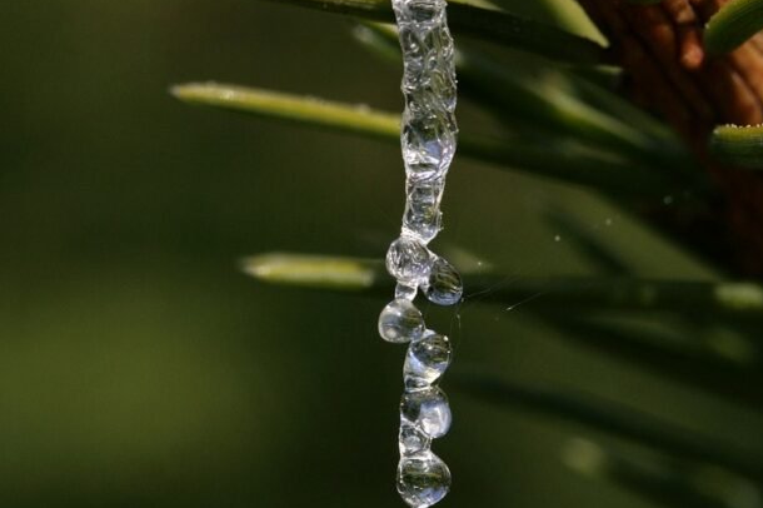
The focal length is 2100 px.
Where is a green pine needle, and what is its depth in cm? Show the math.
Position in the image: (468, 144)
Edges: (175, 86), (672, 187)
Size in the image = sqrt((672 - 175)**2 + (187 - 86)**2) = 507 px
True size ~ 1.7 cm
Distance = focal length * true size / size in the image = 2100 * 1.7 / 507 = 7.0 cm
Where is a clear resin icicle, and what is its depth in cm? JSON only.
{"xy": [437, 100], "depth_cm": 6.1}
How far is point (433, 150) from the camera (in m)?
0.061
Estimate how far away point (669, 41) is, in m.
0.069
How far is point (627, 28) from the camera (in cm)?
6.8
